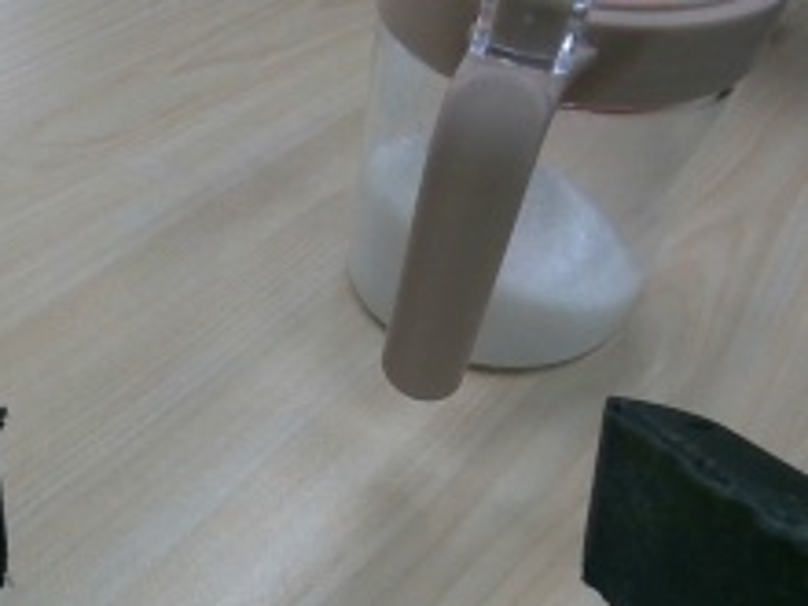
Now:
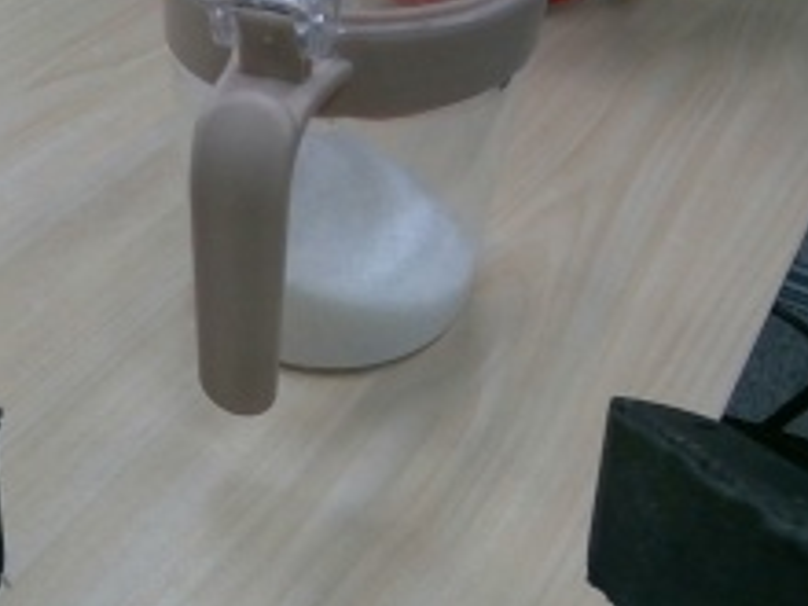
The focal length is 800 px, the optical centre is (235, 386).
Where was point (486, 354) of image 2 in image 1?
[647, 366]
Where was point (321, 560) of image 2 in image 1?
[487, 552]
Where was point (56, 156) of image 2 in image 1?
[205, 139]
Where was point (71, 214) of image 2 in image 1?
[222, 196]
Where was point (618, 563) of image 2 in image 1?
on the gripper
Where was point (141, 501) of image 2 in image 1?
[303, 477]
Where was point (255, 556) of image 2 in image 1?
[420, 542]
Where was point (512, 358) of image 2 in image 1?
[674, 372]
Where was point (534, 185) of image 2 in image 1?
[688, 206]
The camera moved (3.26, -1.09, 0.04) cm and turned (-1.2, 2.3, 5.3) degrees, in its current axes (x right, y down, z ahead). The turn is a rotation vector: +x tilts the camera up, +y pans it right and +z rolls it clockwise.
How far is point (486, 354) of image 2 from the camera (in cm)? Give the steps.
Same point in image 1: (647, 366)
Lens distortion: small
Corrected for the turn = (647, 366) rotated by (1.2, -2.3, -5.3) degrees = (603, 314)
Disparity in x = 603 - 486 = 117 px
Pixels from centre = 603 - 235 = 368 px
Depth = (focal length * move right - pixels from centre * move ahead) / disparity = (800 * 3.26 - 368 * 0.04) / 117 = (2608 - 14.72) / 117 = 2593.28 / 117 = 22.2 cm
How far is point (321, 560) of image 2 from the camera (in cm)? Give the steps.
Same point in image 1: (487, 552)
Lens distortion: small
Corrected for the turn = (487, 552) rotated by (1.2, -2.3, -5.3) degrees = (464, 511)
Disparity in x = 464 - 321 = 143 px
Pixels from centre = 464 - 235 = 229 px
Depth = (focal length * move right - pixels from centre * move ahead) / disparity = (800 * 3.26 - 229 * 0.04) / 143 = (2608 - 9.16) / 143 = 2598.84 / 143 = 18.2 cm
